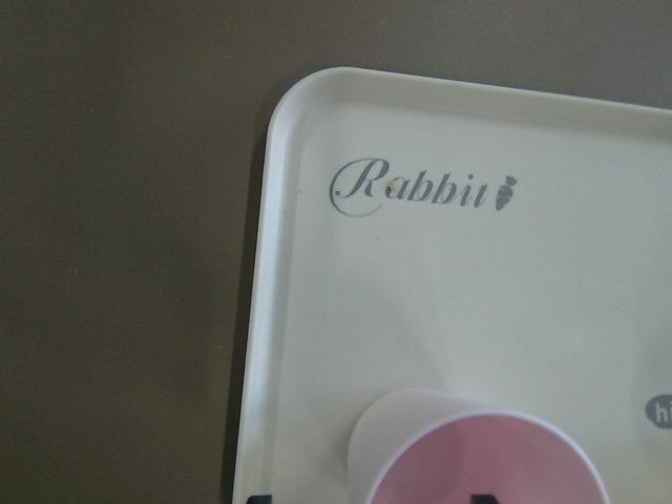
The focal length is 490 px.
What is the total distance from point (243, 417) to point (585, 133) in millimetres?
208

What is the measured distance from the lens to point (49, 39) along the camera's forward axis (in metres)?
0.213

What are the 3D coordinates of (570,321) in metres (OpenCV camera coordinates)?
(0.111, 0.032, 0.231)

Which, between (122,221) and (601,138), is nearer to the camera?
(122,221)

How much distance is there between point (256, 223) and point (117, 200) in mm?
61

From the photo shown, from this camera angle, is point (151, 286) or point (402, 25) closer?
point (151, 286)

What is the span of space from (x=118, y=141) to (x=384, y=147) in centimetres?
11.9

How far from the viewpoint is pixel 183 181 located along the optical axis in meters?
0.216

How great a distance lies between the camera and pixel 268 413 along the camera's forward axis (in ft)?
0.689

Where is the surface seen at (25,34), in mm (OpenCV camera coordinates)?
(-136, -97, 212)

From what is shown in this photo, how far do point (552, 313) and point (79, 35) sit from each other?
25.0 centimetres

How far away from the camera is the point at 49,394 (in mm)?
204

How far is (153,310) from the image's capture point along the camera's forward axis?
211mm

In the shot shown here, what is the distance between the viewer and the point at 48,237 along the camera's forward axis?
0.682ft

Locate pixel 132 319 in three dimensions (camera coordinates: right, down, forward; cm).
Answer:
(-8.7, 2.8, 21.0)

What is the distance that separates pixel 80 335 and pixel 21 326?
0.95 inches

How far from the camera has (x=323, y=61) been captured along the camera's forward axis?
8.95 inches

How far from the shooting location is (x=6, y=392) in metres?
0.202

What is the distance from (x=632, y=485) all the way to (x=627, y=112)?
0.178 metres

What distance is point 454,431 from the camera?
22.1 cm

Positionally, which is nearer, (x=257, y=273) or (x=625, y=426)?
(x=257, y=273)
